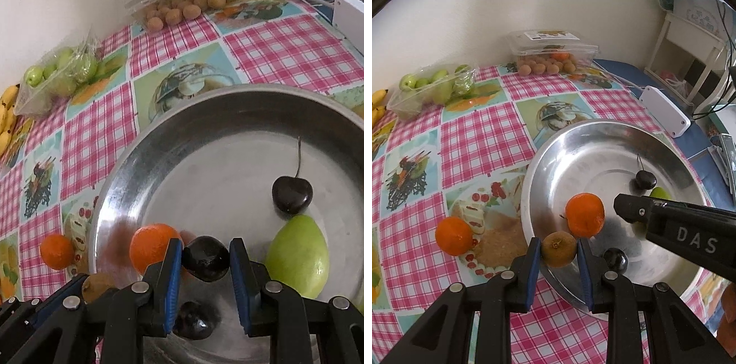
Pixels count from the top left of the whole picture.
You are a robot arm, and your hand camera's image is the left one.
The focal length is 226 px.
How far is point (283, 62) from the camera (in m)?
0.19
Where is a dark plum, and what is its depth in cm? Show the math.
Position in the image: (205, 264)
Endpoints: (188, 243), (225, 274)
Span in pixels = √((225 − 188)² + (274 − 243)²) = 48 px
Real span ≈ 2.6 cm
Distance from the camera = focal length × real span ÷ span in pixels = 226 × 2.6 ÷ 48 = 12.2 cm
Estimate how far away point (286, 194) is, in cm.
13.6
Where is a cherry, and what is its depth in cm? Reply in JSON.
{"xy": [292, 194], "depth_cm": 13.4}
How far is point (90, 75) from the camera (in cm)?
28.3
